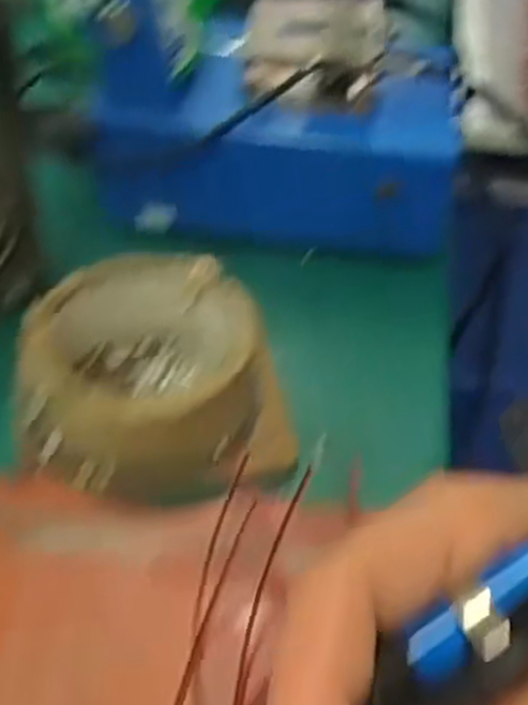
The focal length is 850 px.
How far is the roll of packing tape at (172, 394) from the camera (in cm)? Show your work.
Edges: (14, 410), (289, 412)
Physical span ≈ 11.4 cm
Span in pixels = sqrt((289 - 14)^2 + (412 - 410)^2) = 275 px
Depth = focal length * physical span / span in pixels = 850 * 11.4 / 275 = 35.2 cm
